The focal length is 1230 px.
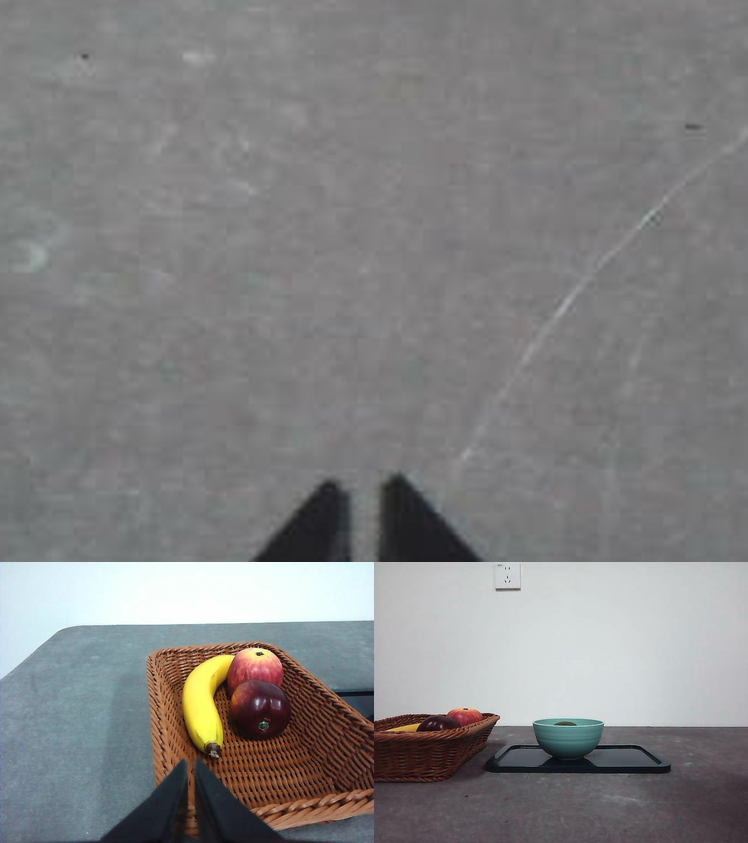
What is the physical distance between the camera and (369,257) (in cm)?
36.4

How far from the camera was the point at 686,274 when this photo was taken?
38.0 cm

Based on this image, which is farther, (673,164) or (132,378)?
(673,164)

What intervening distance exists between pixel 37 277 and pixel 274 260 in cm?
6.7

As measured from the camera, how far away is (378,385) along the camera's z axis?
1.045 feet

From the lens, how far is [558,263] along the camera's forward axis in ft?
1.229

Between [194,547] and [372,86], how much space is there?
0.230 meters

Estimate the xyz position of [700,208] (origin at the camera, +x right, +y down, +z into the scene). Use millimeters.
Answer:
(109, -24, 413)

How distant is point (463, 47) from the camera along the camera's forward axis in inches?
19.29

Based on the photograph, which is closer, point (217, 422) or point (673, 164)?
point (217, 422)

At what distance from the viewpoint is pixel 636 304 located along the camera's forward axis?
36.4 centimetres

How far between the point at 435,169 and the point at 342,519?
11.93 inches

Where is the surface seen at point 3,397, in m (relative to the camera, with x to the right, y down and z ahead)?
(-0.089, 0.028, 0.296)

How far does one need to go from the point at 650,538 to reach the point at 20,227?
19.3 centimetres

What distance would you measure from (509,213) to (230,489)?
15.2 cm

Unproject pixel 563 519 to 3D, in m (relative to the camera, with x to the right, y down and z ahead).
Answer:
(0.044, 0.055, 0.289)

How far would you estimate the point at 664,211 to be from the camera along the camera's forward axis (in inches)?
16.09

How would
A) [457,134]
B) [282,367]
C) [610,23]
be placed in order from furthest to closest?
1. [610,23]
2. [457,134]
3. [282,367]

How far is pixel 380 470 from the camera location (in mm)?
294

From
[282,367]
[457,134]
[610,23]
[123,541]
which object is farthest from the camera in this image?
[610,23]

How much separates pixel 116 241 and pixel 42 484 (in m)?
0.096

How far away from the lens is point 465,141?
0.429 meters
